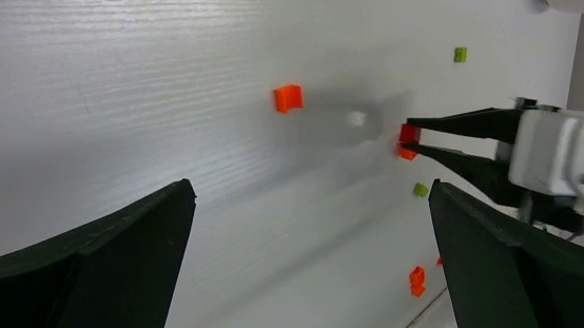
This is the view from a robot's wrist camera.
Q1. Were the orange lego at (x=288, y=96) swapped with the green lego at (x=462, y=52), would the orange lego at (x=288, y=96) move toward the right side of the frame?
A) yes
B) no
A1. A

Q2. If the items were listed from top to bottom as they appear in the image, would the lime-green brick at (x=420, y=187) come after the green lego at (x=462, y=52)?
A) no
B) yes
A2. B

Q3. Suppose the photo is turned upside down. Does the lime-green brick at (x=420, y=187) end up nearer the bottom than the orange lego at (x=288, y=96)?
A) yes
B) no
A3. B

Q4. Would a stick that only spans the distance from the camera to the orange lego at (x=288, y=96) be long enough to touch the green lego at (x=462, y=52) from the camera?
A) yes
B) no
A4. B

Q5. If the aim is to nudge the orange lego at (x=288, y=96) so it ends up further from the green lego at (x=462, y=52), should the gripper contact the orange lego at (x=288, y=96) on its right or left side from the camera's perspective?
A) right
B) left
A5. A

